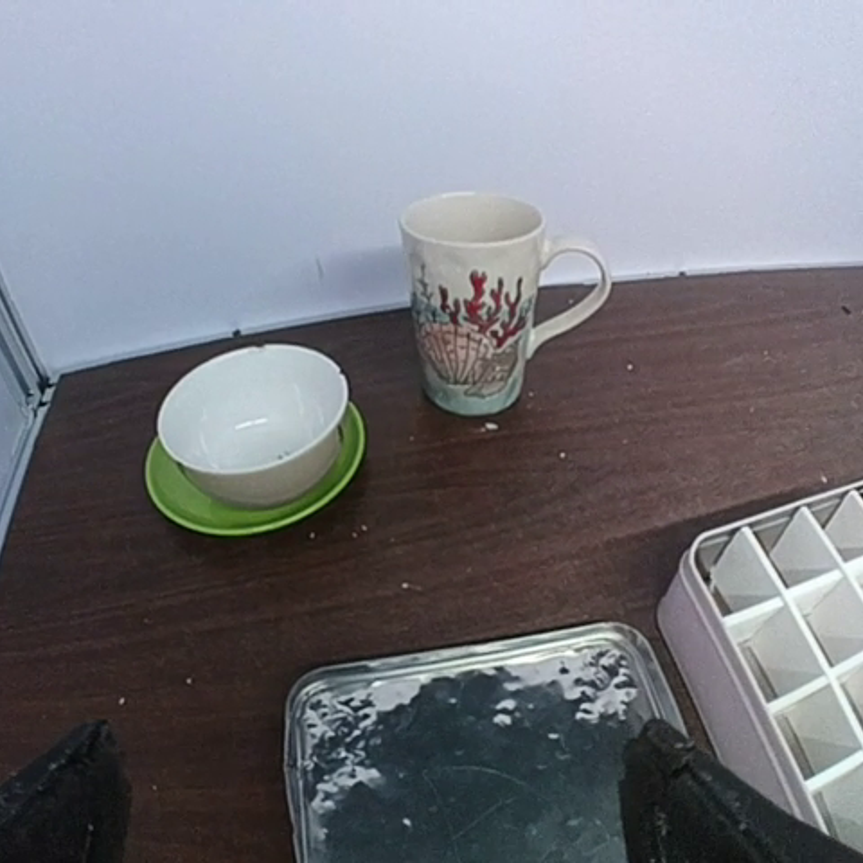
Suppose I mirror this picture across its vertical axis. Would the tray near <793, 610> then appear on the right or left?
Answer:
Left
If the gripper needs to retreat from the patterned mug, does it go right or left from the camera's viewpoint?
Answer:
Left
If air were blown at the tray near <793, 610> from the outside inward toward the photo's middle, which way would the tray near <793, 610> be pushed, left or right?
Answer:
Left
